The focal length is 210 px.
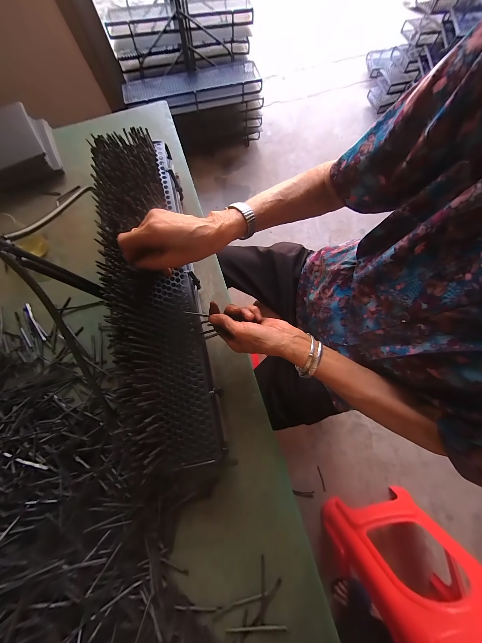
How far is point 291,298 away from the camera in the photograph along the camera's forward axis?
504mm

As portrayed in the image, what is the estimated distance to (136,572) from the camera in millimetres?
336

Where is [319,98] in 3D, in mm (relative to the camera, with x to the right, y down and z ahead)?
(511, -1460, 1364)

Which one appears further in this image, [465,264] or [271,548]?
[271,548]

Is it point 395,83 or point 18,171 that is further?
point 395,83

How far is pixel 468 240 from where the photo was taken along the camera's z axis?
0.175m

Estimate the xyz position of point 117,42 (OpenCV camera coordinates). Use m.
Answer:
(-0.547, -1.234, 0.920)

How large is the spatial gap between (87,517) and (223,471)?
21.7 cm

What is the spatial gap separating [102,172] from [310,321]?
48.2 centimetres

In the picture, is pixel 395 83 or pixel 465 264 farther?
pixel 395 83

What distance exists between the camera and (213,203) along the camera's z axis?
1238mm

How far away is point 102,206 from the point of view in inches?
14.12

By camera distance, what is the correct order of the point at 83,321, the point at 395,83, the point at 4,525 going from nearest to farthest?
the point at 4,525
the point at 83,321
the point at 395,83

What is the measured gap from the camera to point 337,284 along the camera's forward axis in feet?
1.202

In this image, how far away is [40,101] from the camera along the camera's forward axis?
1.058m

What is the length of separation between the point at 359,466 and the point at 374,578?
33.9 cm

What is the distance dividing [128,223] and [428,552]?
159.6cm

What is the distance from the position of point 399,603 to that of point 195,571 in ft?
2.184

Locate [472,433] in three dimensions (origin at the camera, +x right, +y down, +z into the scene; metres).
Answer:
(0.248, 0.120, 0.223)

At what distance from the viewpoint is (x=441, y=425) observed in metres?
0.253

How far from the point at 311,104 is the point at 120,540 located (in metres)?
2.105

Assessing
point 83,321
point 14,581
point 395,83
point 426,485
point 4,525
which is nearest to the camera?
point 14,581

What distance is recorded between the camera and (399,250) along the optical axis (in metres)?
0.230
